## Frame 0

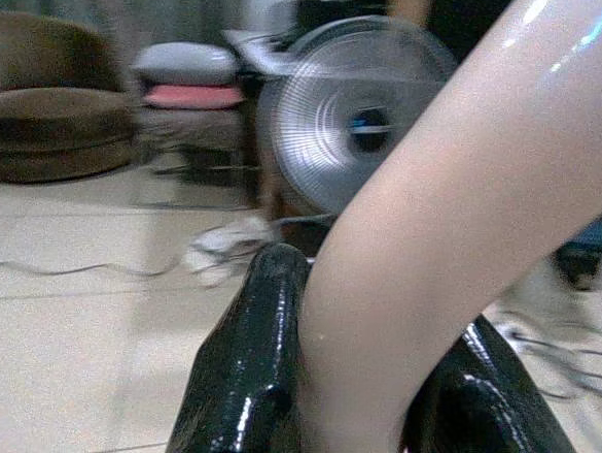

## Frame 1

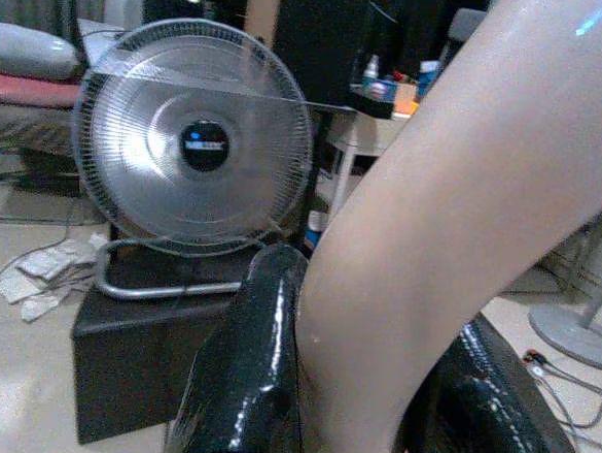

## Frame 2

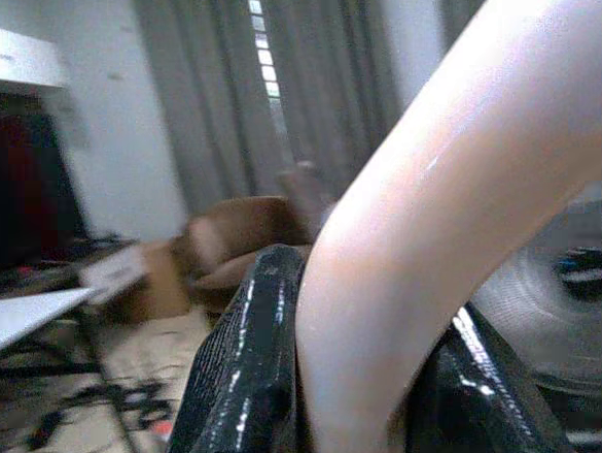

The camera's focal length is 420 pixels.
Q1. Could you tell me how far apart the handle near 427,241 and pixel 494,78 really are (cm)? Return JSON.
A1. {"result_cm": 2.4}

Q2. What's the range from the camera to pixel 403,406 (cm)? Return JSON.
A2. {"result_cm": 6.5}

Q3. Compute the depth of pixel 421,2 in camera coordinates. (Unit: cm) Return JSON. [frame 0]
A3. {"result_cm": 103.9}

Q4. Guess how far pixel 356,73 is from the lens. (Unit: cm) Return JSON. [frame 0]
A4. {"result_cm": 88.8}

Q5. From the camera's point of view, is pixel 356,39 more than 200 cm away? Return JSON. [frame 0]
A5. {"result": false}

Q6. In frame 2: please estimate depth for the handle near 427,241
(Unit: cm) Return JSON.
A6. {"result_cm": 5.6}

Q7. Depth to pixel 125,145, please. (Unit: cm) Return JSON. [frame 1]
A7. {"result_cm": 76.4}

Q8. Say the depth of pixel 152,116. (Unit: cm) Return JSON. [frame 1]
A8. {"result_cm": 76.8}

